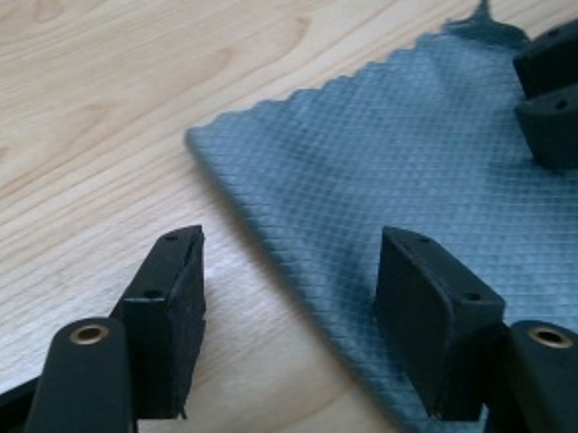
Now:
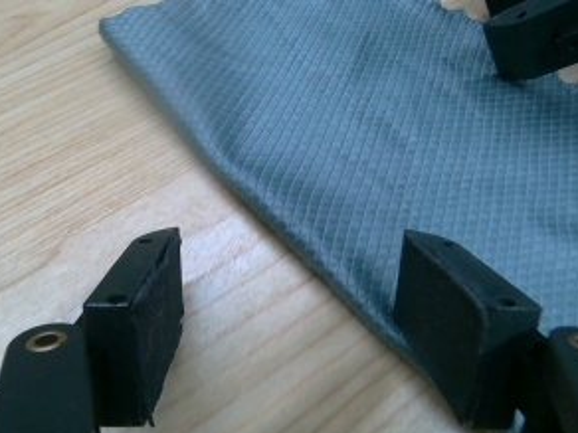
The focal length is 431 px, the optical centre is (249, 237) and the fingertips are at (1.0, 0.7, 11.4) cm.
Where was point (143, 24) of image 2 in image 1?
[237, 137]
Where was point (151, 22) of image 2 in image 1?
[246, 135]
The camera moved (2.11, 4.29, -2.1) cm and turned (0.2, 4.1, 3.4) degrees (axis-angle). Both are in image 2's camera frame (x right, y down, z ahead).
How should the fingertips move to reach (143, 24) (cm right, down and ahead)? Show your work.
Same point in image 1: (237, 137)
Lens distortion: small
Without the rotation = (237, 137) rotated by (-0.2, -4.1, -3.4) degrees = (200, 140)
Parallax in y = 140 - 24 = 116 px
Pixels from centre = 140 - 237 = -97 px
Depth = (focal length * move down - pixels from centre * move ahead) / parallax = (431 * 4.29 - (-97) * (-2.1)) / 116 = (1848.99 - 203.7) / 116 = 1645.29 / 116 = 14.2 cm
Right of the camera = (x - centre x) * depth / focal length = (143 - 249) * 14.2 / 431 = -3.5 cm
Down from the camera = (y - centre y) * depth / focal length = (24 - 237) * 14.2 / 431 = -7.0 cm
From the fingertips = (right, down, depth) - fingertips = (-3.5, -7.0, 14.2) - (1.0, 0.7, 11.4) = (-4.5, -7.7, 2.8) cm
Would closing now pinch that exact spot? no
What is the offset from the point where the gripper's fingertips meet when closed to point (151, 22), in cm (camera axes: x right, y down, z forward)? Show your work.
Same point in image 1: (246, 135)
Lens distortion: small
Without the rotation = (246, 135) rotated by (-0.2, -4.1, -3.4) degrees = (209, 138)
Parallax in y = 138 - 22 = 116 px
Pixels from centre = 138 - 237 = -99 px
Depth = (focal length * move down - pixels from centre * move ahead) / parallax = (431 * 4.29 - (-99) * (-2.1)) / 116 = (1848.99 - 207.9) / 116 = 1641.09 / 116 = 14.1 cm
Right of the camera = (x - centre x) * depth / focal length = (151 - 249) * 14.1 / 431 = -3.2 cm
Down from the camera = (y - centre y) * depth / focal length = (22 - 237) * 14.1 / 431 = -7.0 cm
From the fingertips = (right, down, depth) - fingertips = (-3.2, -7.0, 14.1) - (1.0, 0.7, 11.4) = (-4.2, -7.7, 2.7) cm
Would closing now pinch that exact spot? no
